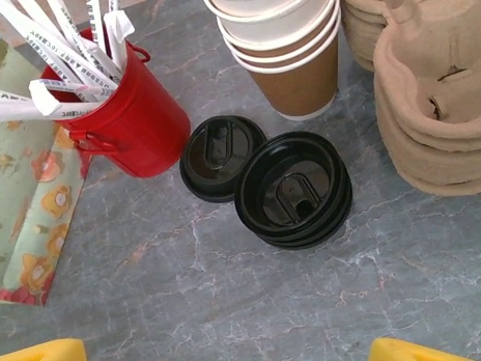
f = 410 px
(1) If this photo were printed on thin paper and viewed through the back against a light, would the red cup @ (x=139, y=129) appear to the left or right of the black lid @ (x=224, y=142)?
Solution: Right
(2) If the black lid @ (x=224, y=142) and the red cup @ (x=139, y=129) swapped places, would the black lid @ (x=224, y=142) end up farther left in the picture?
Solution: Yes
